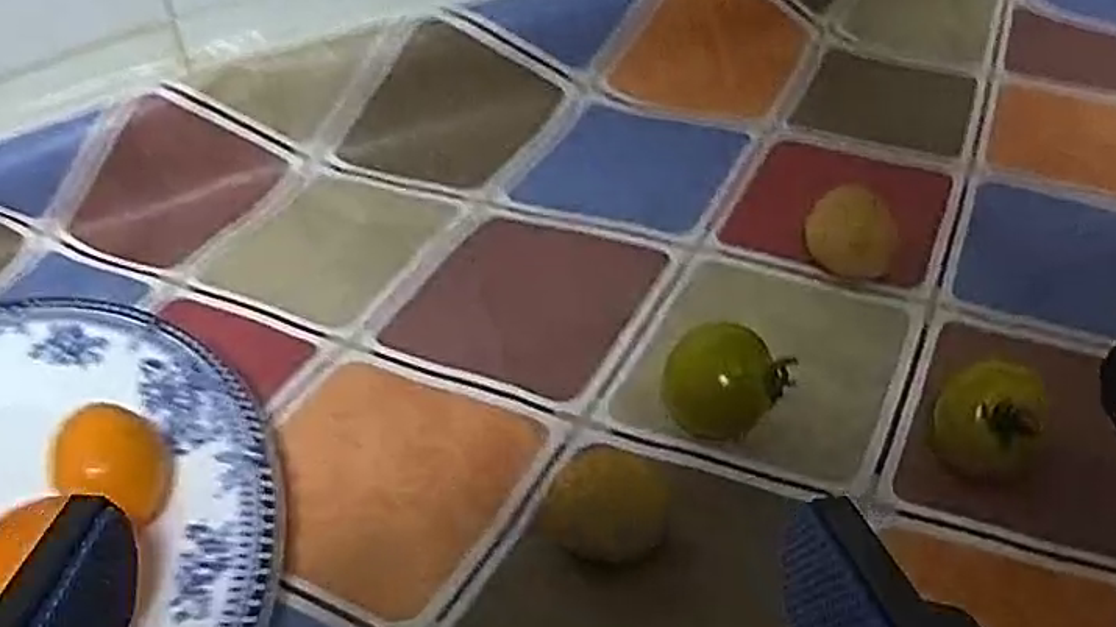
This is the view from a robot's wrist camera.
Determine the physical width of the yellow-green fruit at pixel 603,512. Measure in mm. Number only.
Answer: 27
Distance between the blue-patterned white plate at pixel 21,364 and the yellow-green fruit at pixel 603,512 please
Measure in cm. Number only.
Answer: 19.1
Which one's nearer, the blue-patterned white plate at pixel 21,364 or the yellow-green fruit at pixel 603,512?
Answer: yellow-green fruit
